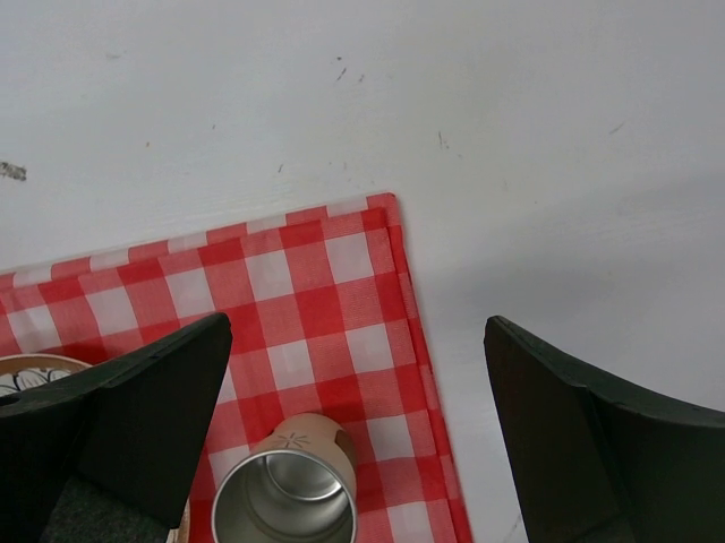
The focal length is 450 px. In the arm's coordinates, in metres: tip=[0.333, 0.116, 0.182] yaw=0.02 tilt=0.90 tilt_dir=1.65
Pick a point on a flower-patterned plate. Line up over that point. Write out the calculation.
Flower-patterned plate: at (24, 372)
Spot straight below the gripper: (382, 303)
Gap right in the image ~ -0.239 m
Gap up in the image ~ -0.047 m
Image right, in the arm's axes = (cos(yaw), sin(yaw)) = (cos(0.02), sin(0.02)) = (1.000, 0.020)
Image up, in the arm's axes = (-sin(yaw), cos(yaw)) = (-0.020, 1.000)
Move = gap right * image right + gap up * image up = -0.239 * (1.000, 0.020) + (-0.047) * (-0.020, 1.000) = (-0.238, -0.052) m
New position = tip + move = (0.333, 0.116) + (-0.238, -0.052) = (0.095, 0.064) m
Distance to move = sqrt((-0.238)**2 + (-0.052)**2) = 0.244 m
Lined up already (within 0.02 m)? 0.244 >= 0.02, so no
